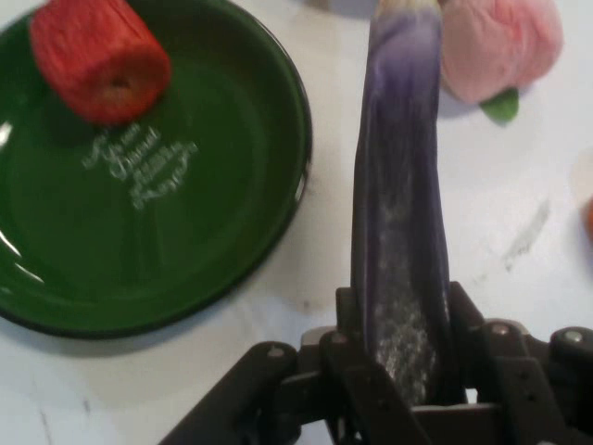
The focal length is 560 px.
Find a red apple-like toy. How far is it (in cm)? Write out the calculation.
Pixel: (100, 57)
Endpoints: (53, 88), (143, 21)
Size in the image = √((143 − 53)² + (88 − 21)²) = 112 px
Real size ≈ 6.3 cm
Depth = focal length × real size / size in the image = 560 × 6.3 / 112 = 31.5 cm
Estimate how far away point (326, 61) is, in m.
0.37
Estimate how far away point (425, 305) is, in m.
0.17
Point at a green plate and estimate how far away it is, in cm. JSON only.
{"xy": [233, 241], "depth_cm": 33.1}
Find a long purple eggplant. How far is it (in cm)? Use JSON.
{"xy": [400, 184], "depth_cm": 17.6}
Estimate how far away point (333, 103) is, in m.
0.36
